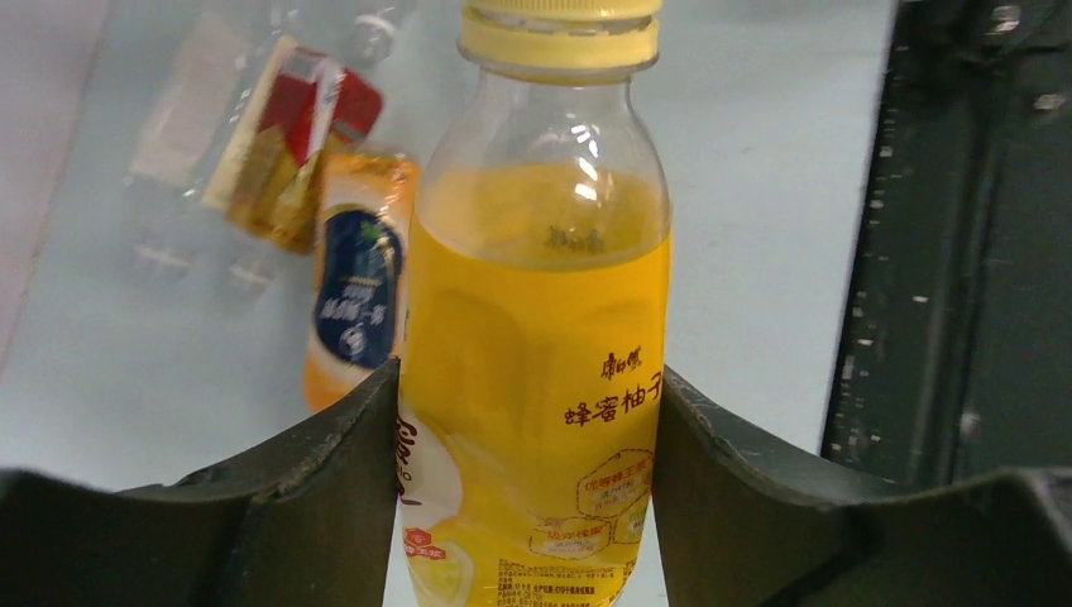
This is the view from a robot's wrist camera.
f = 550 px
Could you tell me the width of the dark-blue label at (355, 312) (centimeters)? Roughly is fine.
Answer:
About 5 cm
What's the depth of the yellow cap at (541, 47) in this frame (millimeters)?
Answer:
About 72 mm
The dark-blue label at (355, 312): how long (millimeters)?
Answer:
About 100 mm
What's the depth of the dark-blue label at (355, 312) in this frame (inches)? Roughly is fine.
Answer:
About 14 in
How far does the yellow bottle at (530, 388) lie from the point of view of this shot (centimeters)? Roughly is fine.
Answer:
About 10 cm
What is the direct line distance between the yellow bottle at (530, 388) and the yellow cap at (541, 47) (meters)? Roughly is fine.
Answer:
About 0.06 m
